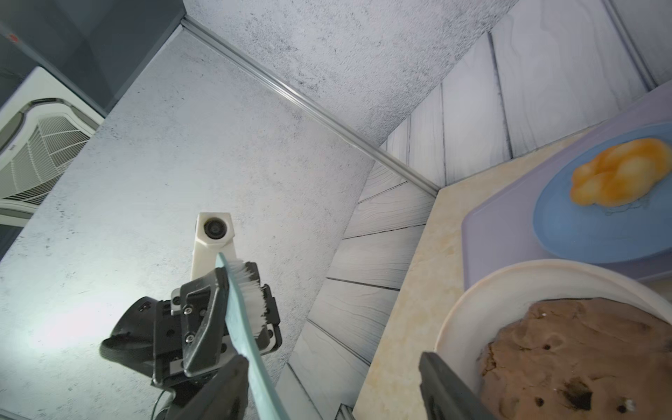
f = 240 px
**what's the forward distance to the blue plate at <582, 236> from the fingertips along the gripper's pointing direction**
227 mm

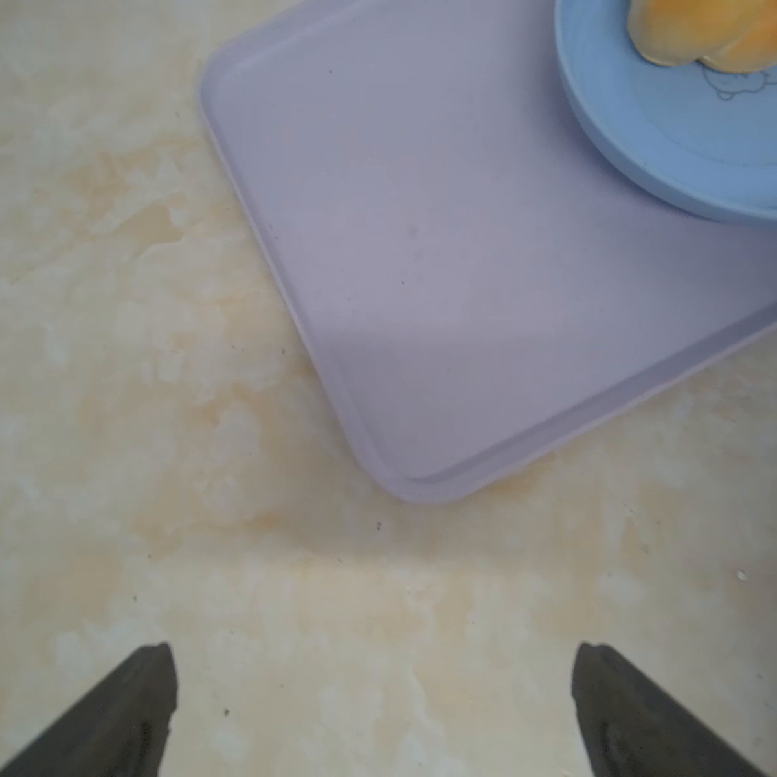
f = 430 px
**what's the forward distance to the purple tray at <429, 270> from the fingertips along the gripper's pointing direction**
149 mm

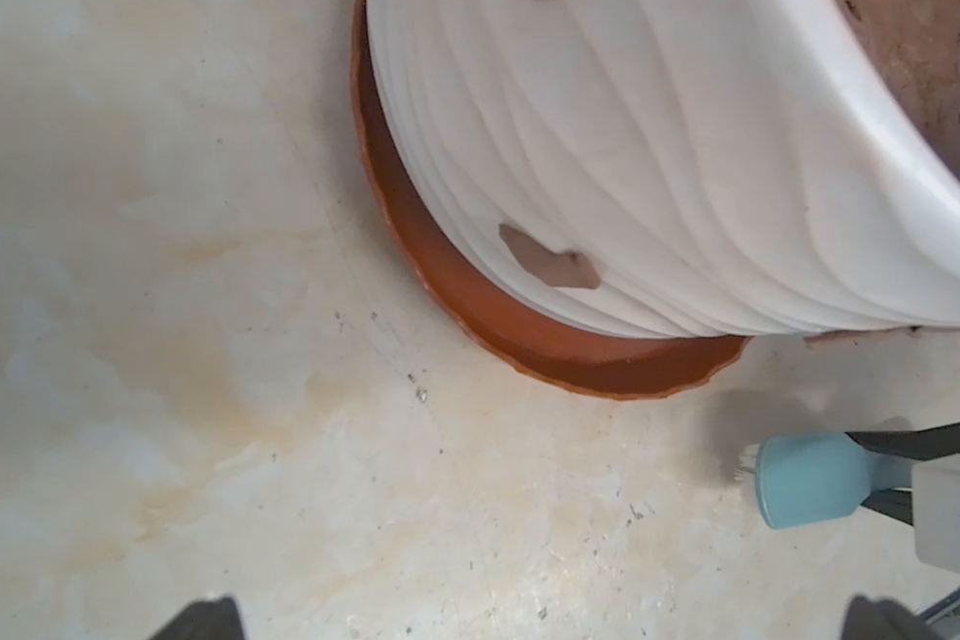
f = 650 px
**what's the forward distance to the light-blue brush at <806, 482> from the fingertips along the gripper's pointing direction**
148 mm

